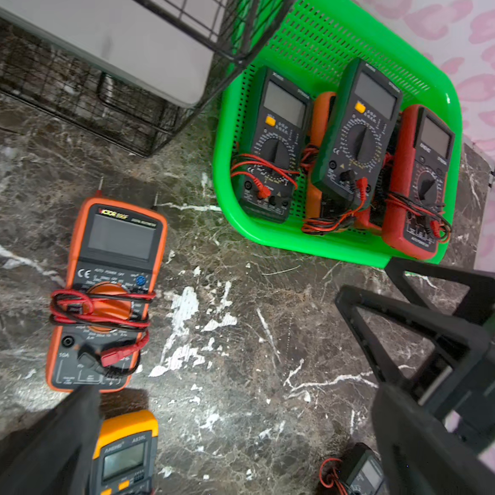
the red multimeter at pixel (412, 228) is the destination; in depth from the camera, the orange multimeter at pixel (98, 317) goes farther
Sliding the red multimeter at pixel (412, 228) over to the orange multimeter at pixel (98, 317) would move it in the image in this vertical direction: down.
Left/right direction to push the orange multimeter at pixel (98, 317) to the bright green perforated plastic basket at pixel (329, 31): right.
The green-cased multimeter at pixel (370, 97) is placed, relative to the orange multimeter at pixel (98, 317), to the right in this shot.
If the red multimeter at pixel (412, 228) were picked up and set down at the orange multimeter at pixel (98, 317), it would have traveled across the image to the left.
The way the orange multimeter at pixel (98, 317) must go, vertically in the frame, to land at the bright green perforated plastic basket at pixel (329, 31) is up.
